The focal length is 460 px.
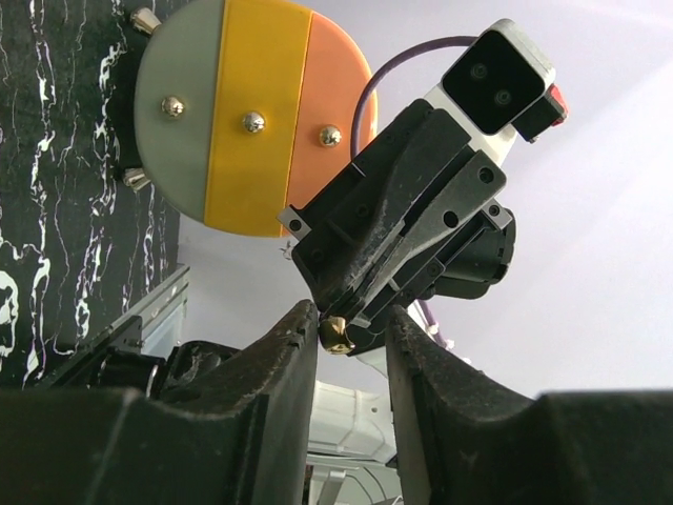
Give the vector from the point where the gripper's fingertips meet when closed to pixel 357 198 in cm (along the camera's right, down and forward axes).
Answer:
(0.6, -4.5, 7.1)

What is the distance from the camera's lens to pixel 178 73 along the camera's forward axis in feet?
1.43

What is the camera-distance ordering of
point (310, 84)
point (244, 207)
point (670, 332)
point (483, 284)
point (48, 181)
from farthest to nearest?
point (670, 332) > point (244, 207) > point (310, 84) > point (48, 181) > point (483, 284)

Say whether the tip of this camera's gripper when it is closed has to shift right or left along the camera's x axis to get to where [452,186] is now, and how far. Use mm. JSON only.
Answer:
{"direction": "right", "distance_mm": 49}

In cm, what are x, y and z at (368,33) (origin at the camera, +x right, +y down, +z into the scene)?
(4.8, -32.2, 66.7)

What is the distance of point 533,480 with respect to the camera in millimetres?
34

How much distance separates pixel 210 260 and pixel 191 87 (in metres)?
0.38

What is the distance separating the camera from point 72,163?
1.281 ft

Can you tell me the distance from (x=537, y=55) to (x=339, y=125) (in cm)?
25.3

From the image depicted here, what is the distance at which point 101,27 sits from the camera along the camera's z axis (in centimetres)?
40.3

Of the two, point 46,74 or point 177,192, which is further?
point 177,192

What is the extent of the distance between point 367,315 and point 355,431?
312 millimetres

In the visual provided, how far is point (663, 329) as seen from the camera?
770 mm

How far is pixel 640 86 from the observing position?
26.25 inches

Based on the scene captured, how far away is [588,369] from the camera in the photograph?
79.9 cm

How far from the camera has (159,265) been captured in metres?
0.65

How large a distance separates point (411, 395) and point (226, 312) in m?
0.75

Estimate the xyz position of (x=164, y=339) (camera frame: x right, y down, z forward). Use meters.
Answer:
(-0.266, 0.135, 0.715)

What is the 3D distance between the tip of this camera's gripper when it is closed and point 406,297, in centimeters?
8.9

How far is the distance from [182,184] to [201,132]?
57 millimetres

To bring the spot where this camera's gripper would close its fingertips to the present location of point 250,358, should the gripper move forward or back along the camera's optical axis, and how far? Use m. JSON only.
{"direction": "back", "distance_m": 0.054}

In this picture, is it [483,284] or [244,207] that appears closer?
[483,284]

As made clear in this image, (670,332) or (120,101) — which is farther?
(670,332)

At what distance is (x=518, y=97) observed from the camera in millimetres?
224

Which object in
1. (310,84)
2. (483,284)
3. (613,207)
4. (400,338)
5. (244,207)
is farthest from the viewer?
(613,207)

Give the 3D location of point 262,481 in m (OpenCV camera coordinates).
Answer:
(-0.010, 0.031, 0.062)

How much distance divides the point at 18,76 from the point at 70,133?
0.07 metres
